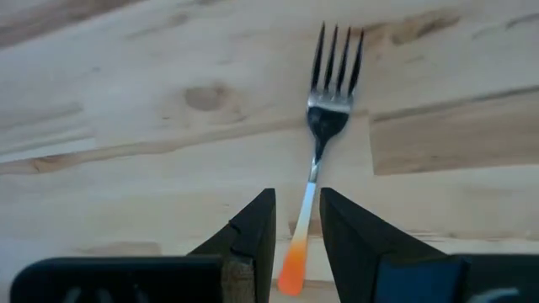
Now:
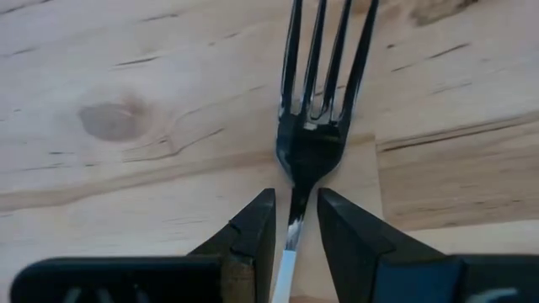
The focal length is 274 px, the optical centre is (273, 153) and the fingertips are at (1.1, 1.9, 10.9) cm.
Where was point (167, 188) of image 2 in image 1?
[235, 142]
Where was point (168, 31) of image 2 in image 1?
[245, 44]
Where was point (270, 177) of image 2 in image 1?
[302, 134]
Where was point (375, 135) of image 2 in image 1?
[368, 111]
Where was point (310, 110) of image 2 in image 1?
[328, 93]
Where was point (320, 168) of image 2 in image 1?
[333, 130]
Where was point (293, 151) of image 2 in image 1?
[317, 118]
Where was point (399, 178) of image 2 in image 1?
[383, 139]
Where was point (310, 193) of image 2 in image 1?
[325, 145]
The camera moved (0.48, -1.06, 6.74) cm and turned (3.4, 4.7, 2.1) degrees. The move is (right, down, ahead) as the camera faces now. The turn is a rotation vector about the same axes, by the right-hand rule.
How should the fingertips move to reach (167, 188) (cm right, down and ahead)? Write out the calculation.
Same point in image 1: (235, 142)
Lens distortion: small
Corrected for the turn = (235, 142) rotated by (-3.4, -4.7, -2.1) degrees = (212, 160)
Disparity in x = 212 - 167 = 45 px
Pixels from centre = 212 - 273 = -61 px
Depth = (focal length * move right - pixels from centre * move ahead) / disparity = (274 * 0.48 - (-61) * 6.74) / 45 = (131.52 - (-411.14)) / 45 = 542.66 / 45 = 12.1 cm
Right of the camera = (x - centre x) * depth / focal length = (167 - 273) * 12.1 / 274 = -4.7 cm
Down from the camera = (y - centre y) * depth / focal length = (188 - 153) * 12.1 / 274 = 1.5 cm
From the fingertips = (right, down, depth) - fingertips = (-4.7, 1.5, 12.1) - (1.1, 1.9, 10.9) = (-5.8, -0.4, 1.2) cm
Is that point where the fingertips would close? no
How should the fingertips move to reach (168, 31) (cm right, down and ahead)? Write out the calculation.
Same point in image 1: (245, 44)
Lens distortion: small
Corrected for the turn = (245, 44) rotated by (-3.4, -4.7, -2.1) degrees = (219, 63)
Disparity in x = 219 - 168 = 51 px
Pixels from centre = 219 - 273 = -54 px
Depth = (focal length * move right - pixels from centre * move ahead) / disparity = (274 * 0.48 - (-54) * 6.74) / 51 = (131.52 - (-363.96)) / 51 = 495.48 / 51 = 9.7 cm
Right of the camera = (x - centre x) * depth / focal length = (168 - 273) * 9.7 / 274 = -3.7 cm
Down from the camera = (y - centre y) * depth / focal length = (31 - 153) * 9.7 / 274 = -4.3 cm
From the fingertips = (right, down, depth) - fingertips = (-3.7, -4.3, 9.7) - (1.1, 1.9, 10.9) = (-4.8, -6.2, -1.2) cm
Is that point where the fingertips would close? no
